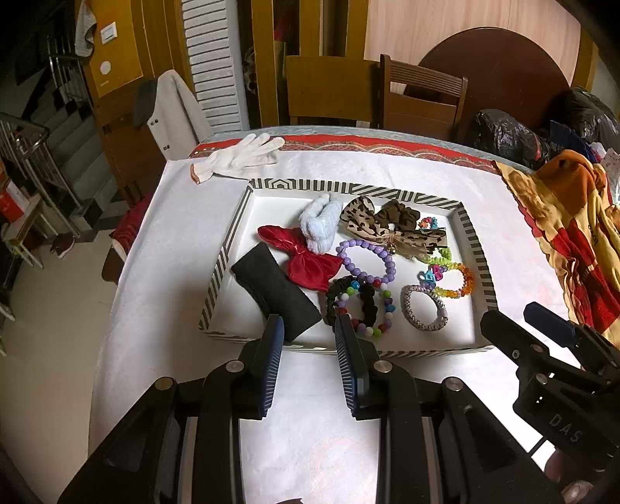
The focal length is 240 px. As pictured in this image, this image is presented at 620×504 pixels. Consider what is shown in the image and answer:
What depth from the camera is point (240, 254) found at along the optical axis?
293 millimetres

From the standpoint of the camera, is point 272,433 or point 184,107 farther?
point 184,107

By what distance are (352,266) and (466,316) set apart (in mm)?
162

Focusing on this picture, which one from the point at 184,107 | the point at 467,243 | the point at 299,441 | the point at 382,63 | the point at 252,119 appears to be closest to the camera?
the point at 299,441

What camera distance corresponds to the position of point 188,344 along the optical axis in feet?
0.751

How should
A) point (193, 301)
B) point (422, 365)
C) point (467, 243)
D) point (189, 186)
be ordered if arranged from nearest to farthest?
point (422, 365) → point (193, 301) → point (467, 243) → point (189, 186)

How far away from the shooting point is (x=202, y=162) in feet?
1.332

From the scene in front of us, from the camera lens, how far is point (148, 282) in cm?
27.1

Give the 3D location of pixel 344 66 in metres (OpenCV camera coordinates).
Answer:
(0.125, -0.713, 0.656)

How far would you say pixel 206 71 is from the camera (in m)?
0.671

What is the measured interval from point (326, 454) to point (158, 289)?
277 millimetres

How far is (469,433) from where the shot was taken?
43mm

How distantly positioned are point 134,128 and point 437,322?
1.096 m

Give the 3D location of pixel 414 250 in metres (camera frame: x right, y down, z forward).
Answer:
(0.130, -0.013, 0.280)

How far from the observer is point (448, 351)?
19.8cm

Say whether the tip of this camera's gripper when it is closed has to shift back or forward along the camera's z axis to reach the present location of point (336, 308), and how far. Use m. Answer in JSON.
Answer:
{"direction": "forward", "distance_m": 0.115}

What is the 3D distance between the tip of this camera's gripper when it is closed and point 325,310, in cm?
12.4

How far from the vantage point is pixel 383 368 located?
7.7 centimetres

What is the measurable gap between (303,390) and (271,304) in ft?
0.303

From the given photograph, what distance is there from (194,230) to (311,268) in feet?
0.623

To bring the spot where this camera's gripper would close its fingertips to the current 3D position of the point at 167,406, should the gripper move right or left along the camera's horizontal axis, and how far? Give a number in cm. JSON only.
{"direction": "left", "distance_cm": 4.5}

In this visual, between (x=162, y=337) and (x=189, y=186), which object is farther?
(x=189, y=186)

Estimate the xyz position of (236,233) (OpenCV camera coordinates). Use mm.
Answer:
(-94, -34, 289)

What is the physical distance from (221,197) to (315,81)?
69.1 cm

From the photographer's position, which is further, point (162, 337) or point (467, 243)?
point (467, 243)

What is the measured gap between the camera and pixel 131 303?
0.824 feet

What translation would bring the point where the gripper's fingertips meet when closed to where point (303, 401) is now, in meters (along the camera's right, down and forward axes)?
(-0.007, 0.102, 0.071)
